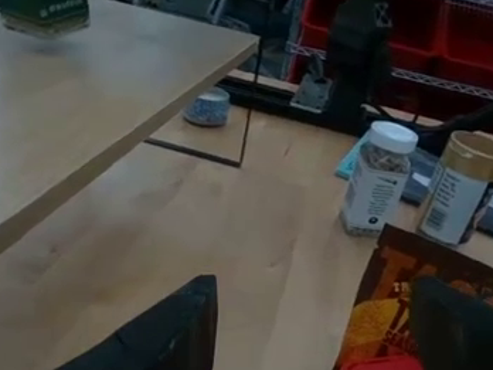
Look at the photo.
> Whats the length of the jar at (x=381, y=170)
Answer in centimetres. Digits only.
11.3
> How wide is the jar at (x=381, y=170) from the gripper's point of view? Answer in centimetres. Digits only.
4.9
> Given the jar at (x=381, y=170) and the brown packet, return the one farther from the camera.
jar
